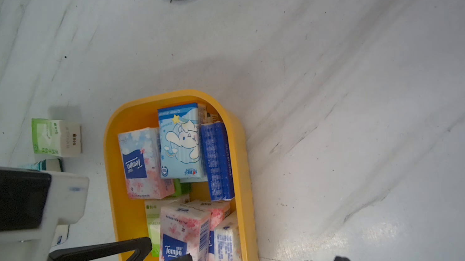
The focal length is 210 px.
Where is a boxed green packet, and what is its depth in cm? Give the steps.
Location: (56, 135)
Edge pixels: (32, 137), (80, 139)
Size in pixels = sqrt((80 - 32)**2 + (139 - 137)**2) = 48 px
Actual size ~ 7.2 cm
Distance from the camera = focal length * actual size / size in pixels = 210 * 7.2 / 48 = 31.5 cm
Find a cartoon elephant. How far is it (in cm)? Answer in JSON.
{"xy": [187, 138], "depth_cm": 21.4}
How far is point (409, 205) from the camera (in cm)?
21.1
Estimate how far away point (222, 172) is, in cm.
21.0
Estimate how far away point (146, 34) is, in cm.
28.8
